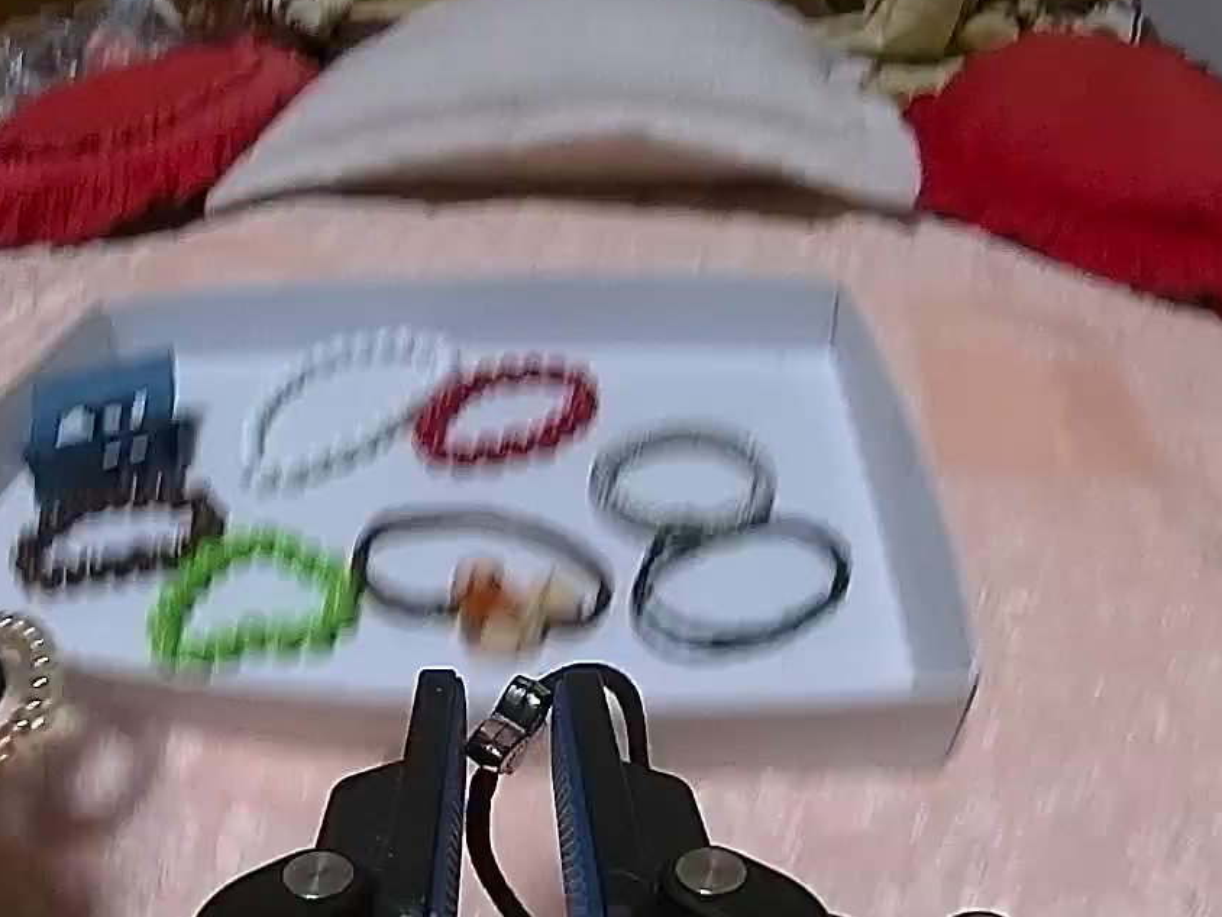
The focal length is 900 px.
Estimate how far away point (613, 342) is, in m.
0.358
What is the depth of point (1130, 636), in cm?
20.6
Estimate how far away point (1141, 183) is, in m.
0.376
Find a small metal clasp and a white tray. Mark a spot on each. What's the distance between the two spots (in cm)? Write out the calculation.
Small metal clasp: at (500, 743), depth ≈ 12.5 cm
White tray: at (782, 364), depth ≈ 34.1 cm
Gap across the image ≈ 14.2 cm
Depth gap = 34.1 - 12.5 = 21.6 cm
Straight-line distance = √(gap across the image² + depth gap²) = √(14.2² + 21.6²) = 25.8 cm
